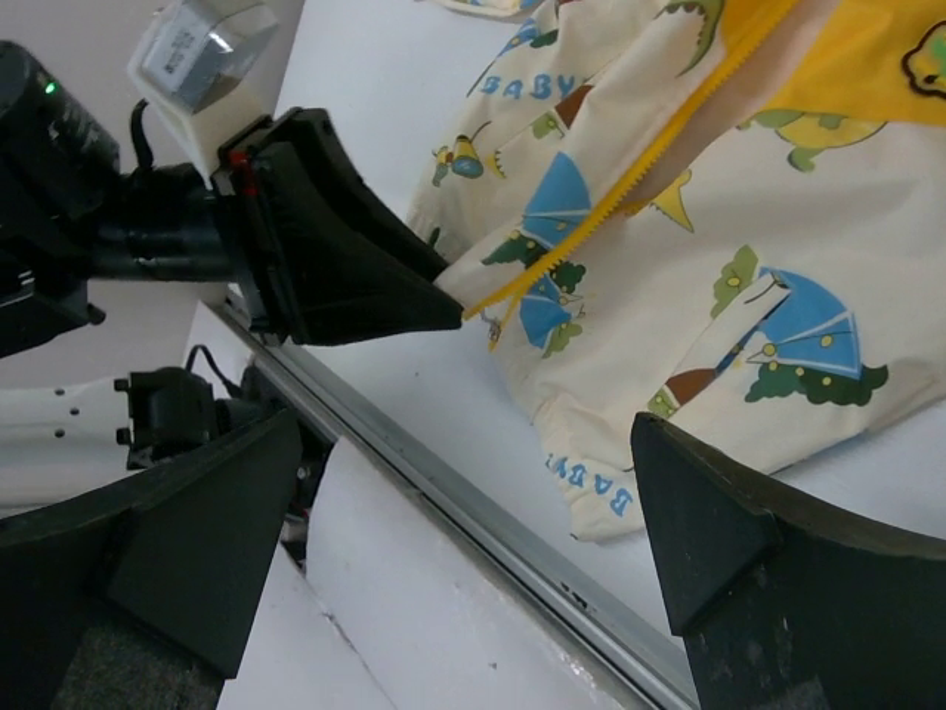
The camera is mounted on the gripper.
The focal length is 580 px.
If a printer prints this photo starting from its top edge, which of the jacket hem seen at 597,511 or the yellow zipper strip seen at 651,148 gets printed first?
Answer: the yellow zipper strip
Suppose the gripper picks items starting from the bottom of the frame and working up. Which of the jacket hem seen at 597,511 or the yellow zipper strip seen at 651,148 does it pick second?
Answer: the yellow zipper strip
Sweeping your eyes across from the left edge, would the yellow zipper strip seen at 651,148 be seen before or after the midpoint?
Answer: after
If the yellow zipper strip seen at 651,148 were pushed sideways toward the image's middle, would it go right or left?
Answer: left
